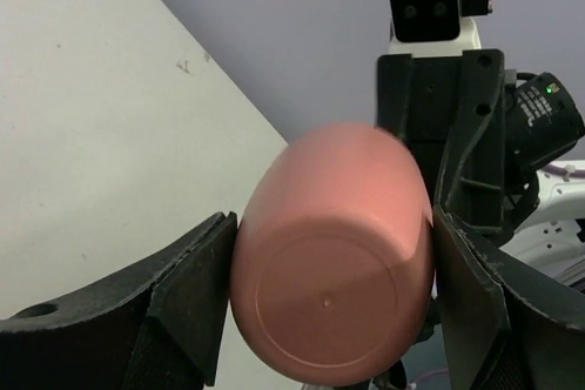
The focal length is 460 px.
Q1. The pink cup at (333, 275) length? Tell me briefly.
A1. From one end to the other, the pink cup at (333, 275) is roughly 3.5 inches.

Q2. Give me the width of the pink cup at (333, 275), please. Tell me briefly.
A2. A gripper closing on the pink cup at (333, 275) needs an opening of about 2.2 inches.

